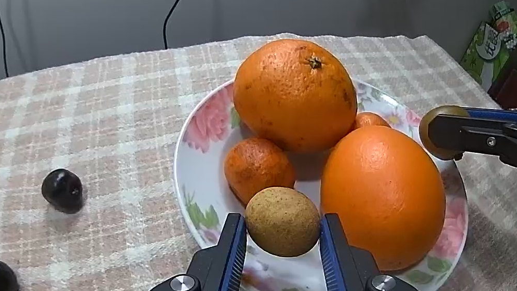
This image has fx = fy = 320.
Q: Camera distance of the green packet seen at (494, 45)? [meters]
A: 0.631
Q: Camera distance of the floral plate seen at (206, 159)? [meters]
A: 0.173
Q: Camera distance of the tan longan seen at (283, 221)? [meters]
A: 0.109
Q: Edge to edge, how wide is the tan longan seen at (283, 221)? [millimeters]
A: 27
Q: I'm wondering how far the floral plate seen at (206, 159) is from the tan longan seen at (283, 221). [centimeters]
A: 7.9
